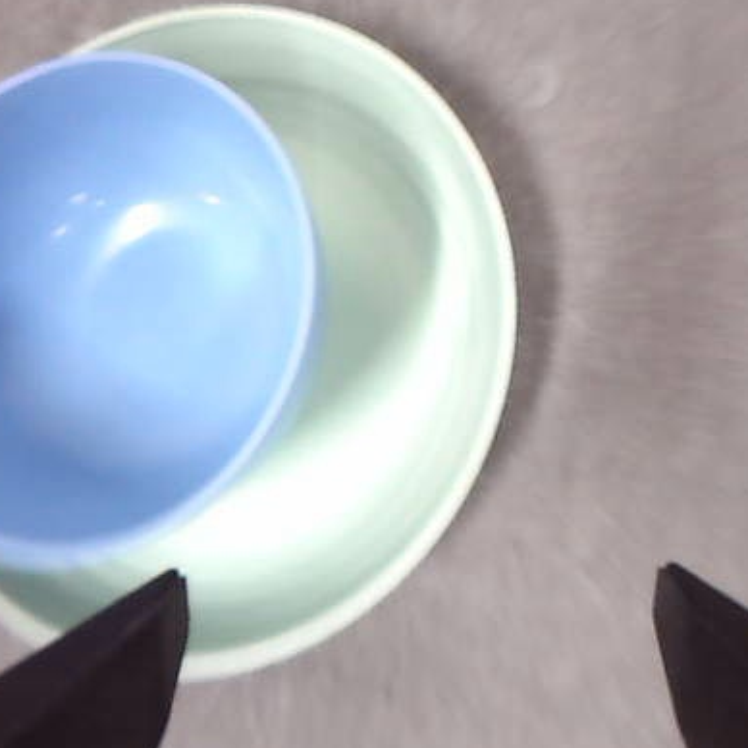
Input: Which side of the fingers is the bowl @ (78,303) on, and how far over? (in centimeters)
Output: Left: 11.5cm.
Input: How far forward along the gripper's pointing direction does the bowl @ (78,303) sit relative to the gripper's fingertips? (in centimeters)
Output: 17.9cm.
